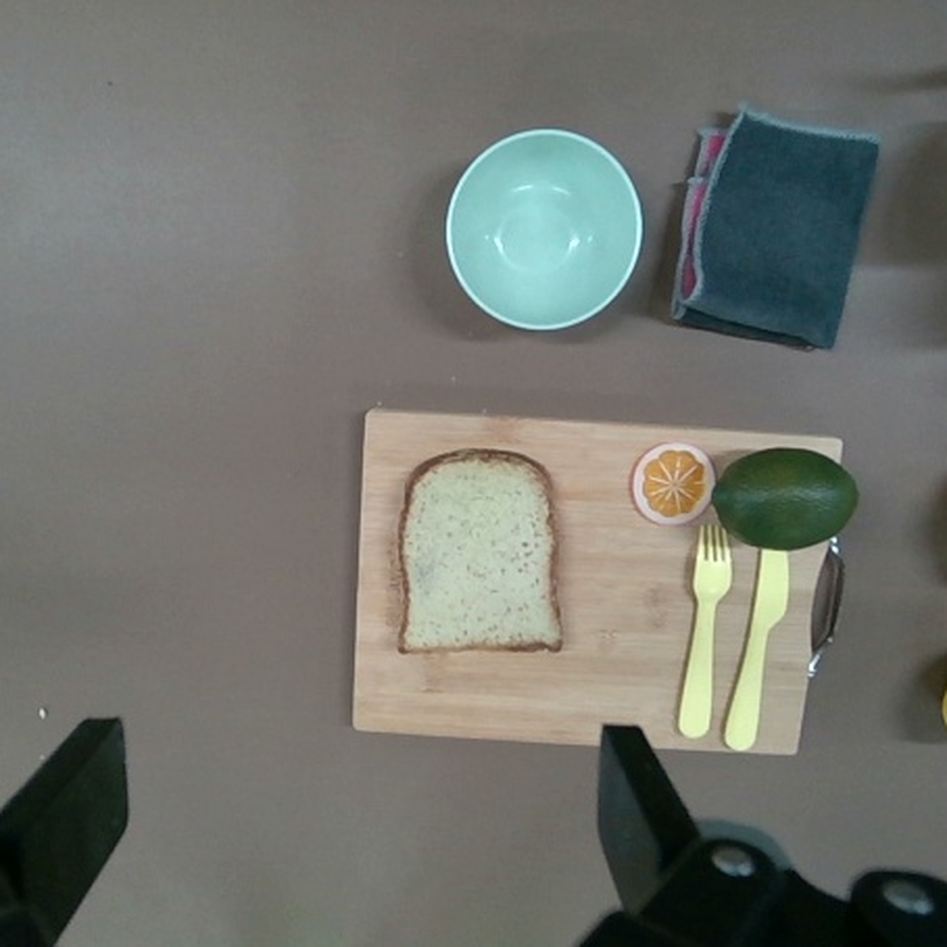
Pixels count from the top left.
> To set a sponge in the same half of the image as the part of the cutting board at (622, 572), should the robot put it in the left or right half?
Right.
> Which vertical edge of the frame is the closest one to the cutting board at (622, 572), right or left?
Right.
